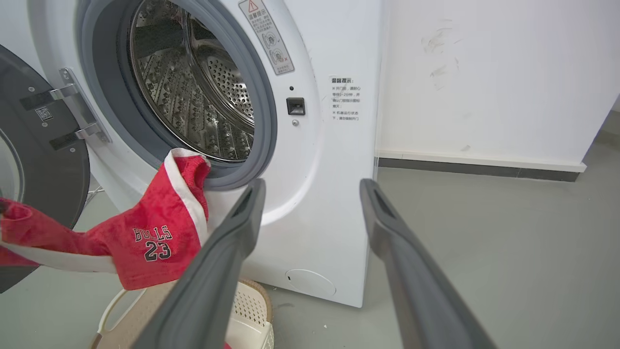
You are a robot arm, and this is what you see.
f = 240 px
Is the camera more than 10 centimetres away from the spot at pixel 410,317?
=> No.
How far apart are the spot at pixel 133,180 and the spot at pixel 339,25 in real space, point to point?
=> Just about 51.7 centimetres.
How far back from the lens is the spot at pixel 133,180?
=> Somewhere near 50.3 centimetres.
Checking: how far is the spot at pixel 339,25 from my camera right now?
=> Roughly 21.7 centimetres from the viewpoint.
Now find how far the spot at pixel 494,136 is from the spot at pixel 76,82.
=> I get 109.7 centimetres.
